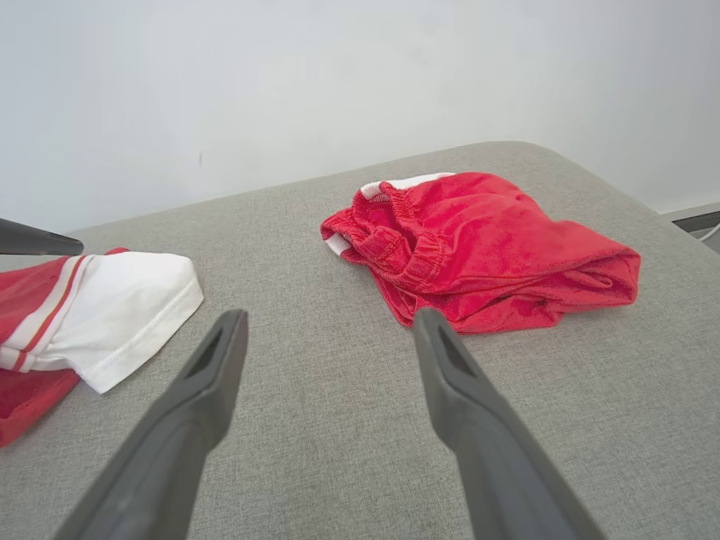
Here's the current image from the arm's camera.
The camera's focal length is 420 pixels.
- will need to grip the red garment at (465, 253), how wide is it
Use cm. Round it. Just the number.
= 18
